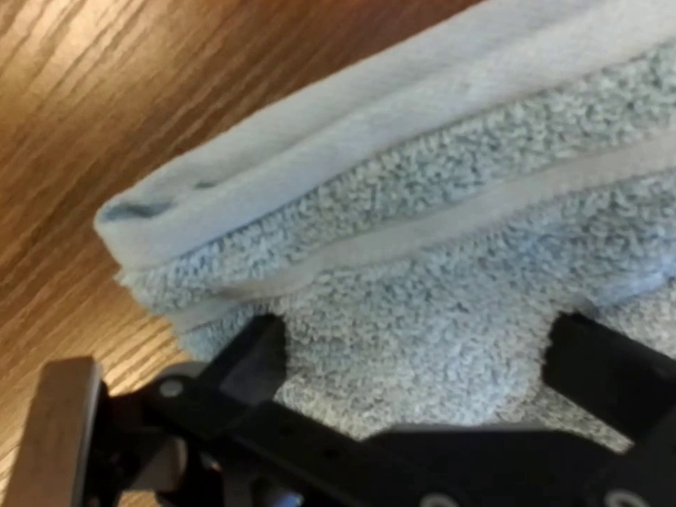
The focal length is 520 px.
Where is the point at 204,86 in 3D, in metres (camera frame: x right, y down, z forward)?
(-0.032, -0.040, 0.123)

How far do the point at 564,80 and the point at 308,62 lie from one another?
0.057 m

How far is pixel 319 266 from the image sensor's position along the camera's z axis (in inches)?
5.28

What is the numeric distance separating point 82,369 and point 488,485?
0.080 metres

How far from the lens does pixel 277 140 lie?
0.403ft

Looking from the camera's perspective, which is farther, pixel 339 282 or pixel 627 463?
pixel 339 282

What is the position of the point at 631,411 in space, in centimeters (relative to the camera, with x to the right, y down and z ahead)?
(6.4, 3.5, 11.5)

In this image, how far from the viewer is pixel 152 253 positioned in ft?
0.433

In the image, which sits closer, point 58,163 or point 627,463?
point 627,463

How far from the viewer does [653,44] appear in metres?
0.111

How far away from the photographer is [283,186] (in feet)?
0.411

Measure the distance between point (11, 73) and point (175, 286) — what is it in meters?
0.064

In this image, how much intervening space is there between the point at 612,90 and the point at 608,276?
0.145 ft

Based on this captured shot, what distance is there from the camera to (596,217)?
122 mm

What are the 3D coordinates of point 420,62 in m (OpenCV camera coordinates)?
(0.018, -0.042, 0.114)

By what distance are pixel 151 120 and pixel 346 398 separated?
3.59 inches

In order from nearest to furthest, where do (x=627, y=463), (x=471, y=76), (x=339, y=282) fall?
(x=627, y=463), (x=471, y=76), (x=339, y=282)

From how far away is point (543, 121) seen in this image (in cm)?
11.5

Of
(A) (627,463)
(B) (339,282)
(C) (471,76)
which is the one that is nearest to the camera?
(A) (627,463)

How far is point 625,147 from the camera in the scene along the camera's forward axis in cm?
11.8

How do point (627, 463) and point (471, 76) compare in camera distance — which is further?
point (471, 76)

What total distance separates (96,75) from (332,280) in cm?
7.6

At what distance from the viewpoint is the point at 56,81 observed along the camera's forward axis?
0.402 feet
